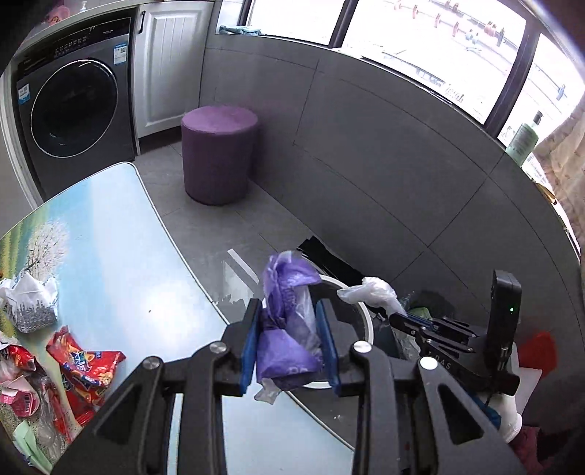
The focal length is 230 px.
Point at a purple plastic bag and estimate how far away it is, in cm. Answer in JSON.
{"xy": [289, 358], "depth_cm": 8.6}
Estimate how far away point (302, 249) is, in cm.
87.5
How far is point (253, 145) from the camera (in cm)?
81.7
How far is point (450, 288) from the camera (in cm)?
60.6
